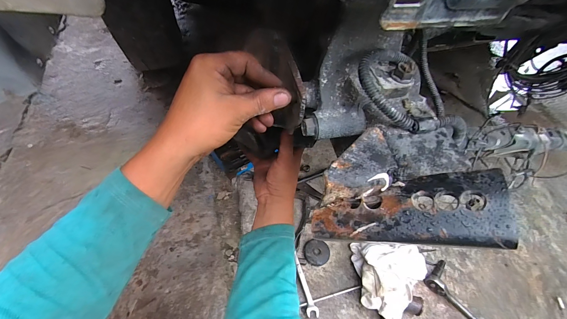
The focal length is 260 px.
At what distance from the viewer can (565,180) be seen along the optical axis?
878mm

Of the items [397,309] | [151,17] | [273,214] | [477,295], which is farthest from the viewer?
[151,17]

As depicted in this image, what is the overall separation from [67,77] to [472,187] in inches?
49.98

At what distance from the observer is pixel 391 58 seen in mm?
251

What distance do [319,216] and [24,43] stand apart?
1.586 ft

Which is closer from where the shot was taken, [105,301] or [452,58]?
[105,301]

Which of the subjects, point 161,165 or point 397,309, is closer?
point 161,165

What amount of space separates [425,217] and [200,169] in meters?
0.715

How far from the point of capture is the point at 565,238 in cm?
75.0

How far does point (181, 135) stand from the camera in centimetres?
23.5

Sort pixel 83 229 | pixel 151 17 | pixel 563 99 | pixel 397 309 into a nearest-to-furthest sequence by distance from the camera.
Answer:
pixel 83 229 < pixel 397 309 < pixel 151 17 < pixel 563 99

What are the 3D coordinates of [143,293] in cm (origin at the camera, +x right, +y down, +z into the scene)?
(-33.0, 31.6, 61.2)

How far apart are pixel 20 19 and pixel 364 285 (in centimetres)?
76.8

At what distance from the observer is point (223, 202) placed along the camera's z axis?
29.84 inches

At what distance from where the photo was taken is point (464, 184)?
0.185 m

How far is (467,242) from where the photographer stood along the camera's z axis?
172 millimetres

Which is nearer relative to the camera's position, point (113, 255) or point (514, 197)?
point (113, 255)

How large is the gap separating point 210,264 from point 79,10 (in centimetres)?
59.1

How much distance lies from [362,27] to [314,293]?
0.571 m

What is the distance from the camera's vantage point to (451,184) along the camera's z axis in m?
0.189

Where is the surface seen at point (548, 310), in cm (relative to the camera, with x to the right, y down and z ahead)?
(66.1, 37.7, 64.7)

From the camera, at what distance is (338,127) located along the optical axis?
0.838 ft

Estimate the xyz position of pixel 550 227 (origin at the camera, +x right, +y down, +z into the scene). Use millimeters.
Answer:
(782, 198, 760)
